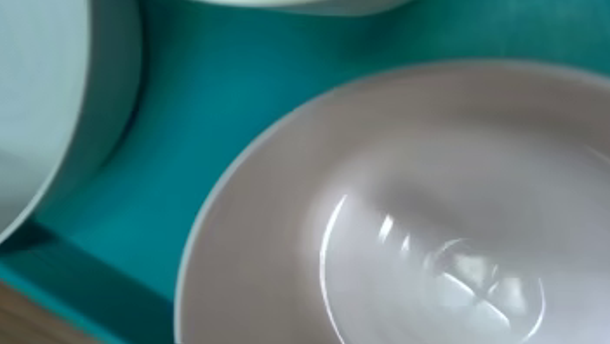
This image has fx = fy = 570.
Query: Is the spot at pixel (301, 242) in excess of 8 cm from the lens?
Result: yes
Query: What's the depth of the spot at pixel (292, 103) in this frame? Round it. Use a full sentence.
Result: The distance from the camera to the spot at pixel (292, 103) comes out to 16 cm.
Query: How far off is the spot at pixel (277, 313) from whoever took this picture? Round it. Use a full sentence.
Result: From the viewpoint of this photo, the spot at pixel (277, 313) is 15 cm away.
Query: Estimate, in the real 3D scene, the distance from the spot at pixel (464, 258) to the spot at pixel (277, 313). Round it. Use a full sentence.
Result: The estimated distance from the spot at pixel (277, 313) to the spot at pixel (464, 258) is 5 cm.
Query: How far is the spot at pixel (464, 258) from me, looking through this camera? Round it. Use a full sentence.
Result: In camera coordinates, the spot at pixel (464, 258) has a depth of 15 cm.
